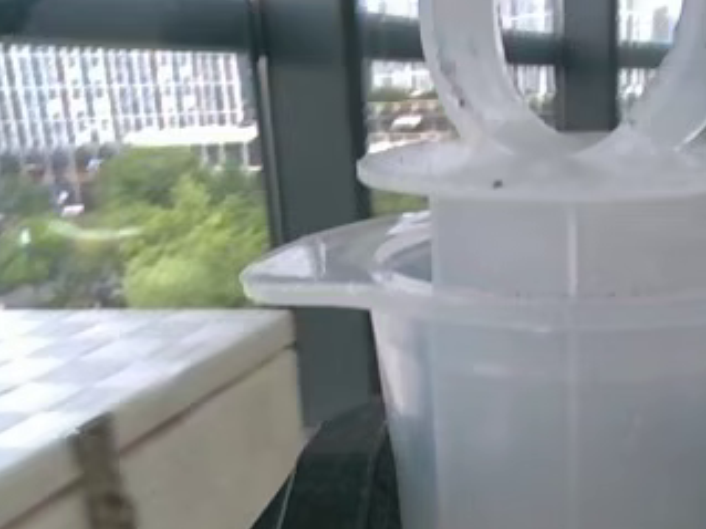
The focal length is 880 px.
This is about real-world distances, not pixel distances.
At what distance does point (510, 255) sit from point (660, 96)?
1.7cm

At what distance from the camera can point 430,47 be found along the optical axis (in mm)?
73

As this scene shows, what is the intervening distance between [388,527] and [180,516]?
27.7 centimetres

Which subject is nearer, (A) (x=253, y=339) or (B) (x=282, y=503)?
(B) (x=282, y=503)

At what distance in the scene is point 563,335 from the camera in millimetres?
67

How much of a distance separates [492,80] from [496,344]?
22 mm

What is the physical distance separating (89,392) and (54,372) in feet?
0.119

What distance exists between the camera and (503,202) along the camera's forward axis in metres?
0.069

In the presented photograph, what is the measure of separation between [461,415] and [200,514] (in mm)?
299

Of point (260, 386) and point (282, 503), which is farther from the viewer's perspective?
point (260, 386)

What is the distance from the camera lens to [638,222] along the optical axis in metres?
0.067

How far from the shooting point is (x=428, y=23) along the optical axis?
7.2 cm

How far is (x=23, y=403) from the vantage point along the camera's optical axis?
313 millimetres

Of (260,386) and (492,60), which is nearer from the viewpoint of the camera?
(492,60)

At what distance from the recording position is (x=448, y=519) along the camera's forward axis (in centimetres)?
7.6

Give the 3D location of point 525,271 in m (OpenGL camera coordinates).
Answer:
(0.014, -0.001, -0.069)

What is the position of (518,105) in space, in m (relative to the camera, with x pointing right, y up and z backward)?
(0.014, 0.013, -0.074)

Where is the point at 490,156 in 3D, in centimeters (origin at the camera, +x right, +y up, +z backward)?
(1.1, 0.9, -7.3)

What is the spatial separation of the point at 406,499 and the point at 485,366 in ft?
0.059

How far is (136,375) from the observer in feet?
1.087

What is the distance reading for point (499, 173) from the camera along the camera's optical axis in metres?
0.070
